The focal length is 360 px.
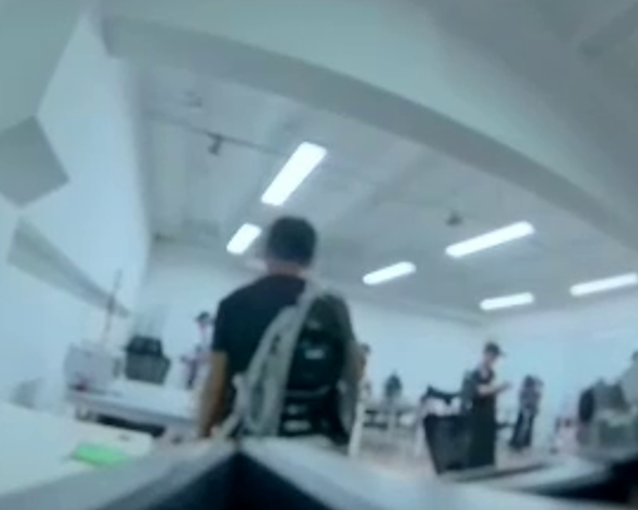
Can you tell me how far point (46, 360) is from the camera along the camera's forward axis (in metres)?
1.746

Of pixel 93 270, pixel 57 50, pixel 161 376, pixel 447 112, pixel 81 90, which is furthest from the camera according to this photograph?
pixel 161 376

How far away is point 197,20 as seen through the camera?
1.008 meters

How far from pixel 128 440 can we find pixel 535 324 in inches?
260.00

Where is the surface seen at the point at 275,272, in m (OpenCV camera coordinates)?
(-0.147, 0.060, 1.210)

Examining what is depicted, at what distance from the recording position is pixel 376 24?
1.343 metres

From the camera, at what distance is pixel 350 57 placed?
1230mm

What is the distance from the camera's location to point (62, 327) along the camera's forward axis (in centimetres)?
198.9

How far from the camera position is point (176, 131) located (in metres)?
3.049

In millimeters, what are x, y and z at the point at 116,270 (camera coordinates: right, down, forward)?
(-1734, 128, 2752)

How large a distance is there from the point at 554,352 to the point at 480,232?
8.887ft

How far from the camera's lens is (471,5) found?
172.1cm

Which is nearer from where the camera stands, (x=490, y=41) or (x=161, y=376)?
(x=490, y=41)

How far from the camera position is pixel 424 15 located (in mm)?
1502

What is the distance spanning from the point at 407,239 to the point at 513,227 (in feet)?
4.577

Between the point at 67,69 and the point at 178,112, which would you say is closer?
the point at 67,69

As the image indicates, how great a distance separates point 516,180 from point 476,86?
0.514m

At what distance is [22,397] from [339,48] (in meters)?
2.295

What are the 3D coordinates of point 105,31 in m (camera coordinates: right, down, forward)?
(-0.680, -0.778, 0.952)

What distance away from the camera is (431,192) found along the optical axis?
381.3cm

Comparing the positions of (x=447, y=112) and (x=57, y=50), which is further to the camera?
(x=447, y=112)

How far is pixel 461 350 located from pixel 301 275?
4989 mm

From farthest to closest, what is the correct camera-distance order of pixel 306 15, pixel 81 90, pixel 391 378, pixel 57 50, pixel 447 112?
pixel 391 378, pixel 447 112, pixel 306 15, pixel 81 90, pixel 57 50
